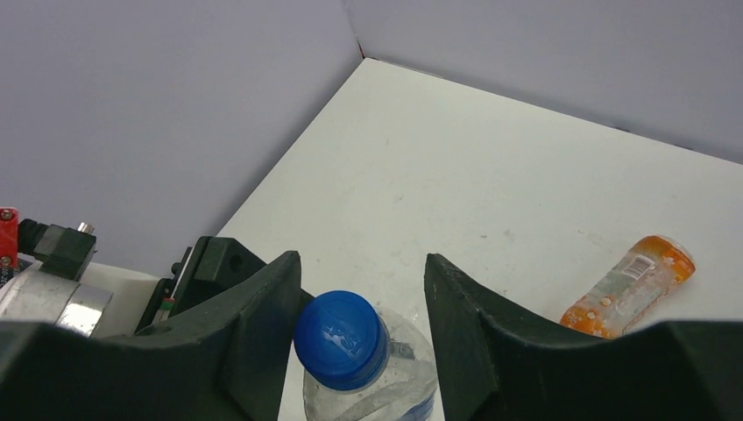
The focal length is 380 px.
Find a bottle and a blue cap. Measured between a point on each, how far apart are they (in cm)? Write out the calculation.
Bottle: pixel (654, 269), depth ≈ 46.6 cm
Blue cap: pixel (339, 331), depth ≈ 12.0 cm
Offset across the image ≈ 36.5 cm
Depth offset = 46.6 - 12.0 = 34.6 cm
Distance = sqrt(offset across the image^2 + depth offset^2) = sqrt(36.5^2 + 34.6^2) = 50.3 cm
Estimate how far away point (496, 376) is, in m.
0.068
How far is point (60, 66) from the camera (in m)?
0.470
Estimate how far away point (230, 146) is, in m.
0.721
